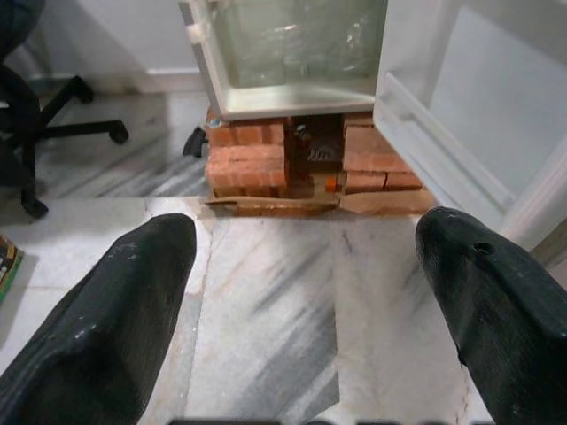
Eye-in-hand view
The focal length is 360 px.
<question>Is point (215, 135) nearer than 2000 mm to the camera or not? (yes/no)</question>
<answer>yes</answer>
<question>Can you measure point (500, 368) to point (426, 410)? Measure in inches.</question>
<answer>29.7 in</answer>
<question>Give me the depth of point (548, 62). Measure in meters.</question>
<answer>0.384 m</answer>
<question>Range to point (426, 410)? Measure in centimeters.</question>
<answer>68.9 cm</answer>
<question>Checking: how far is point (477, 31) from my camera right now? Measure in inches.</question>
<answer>19.0 in</answer>
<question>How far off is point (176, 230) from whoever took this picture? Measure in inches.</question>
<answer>3.6 in</answer>
